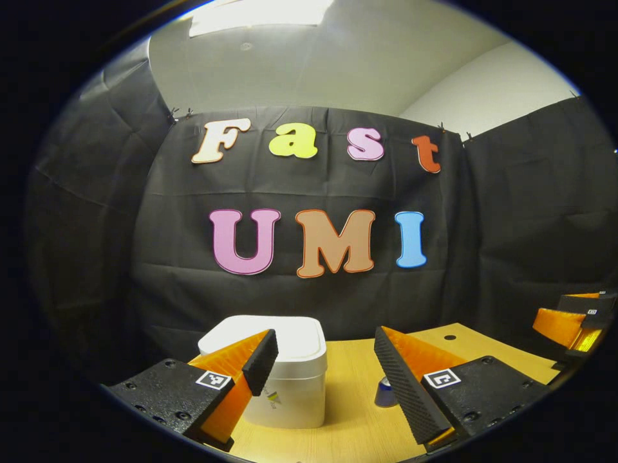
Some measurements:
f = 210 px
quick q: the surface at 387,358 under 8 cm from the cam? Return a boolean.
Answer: false
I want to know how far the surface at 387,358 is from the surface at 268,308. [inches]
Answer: approx 29.5 in
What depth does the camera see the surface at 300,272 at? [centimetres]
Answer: It's 78.4 cm away.
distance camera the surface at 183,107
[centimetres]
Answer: Estimated at 78.5 cm.
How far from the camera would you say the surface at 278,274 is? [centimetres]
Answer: About 78.3 cm.
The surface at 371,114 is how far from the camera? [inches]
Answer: I'd estimate 35.3 in.
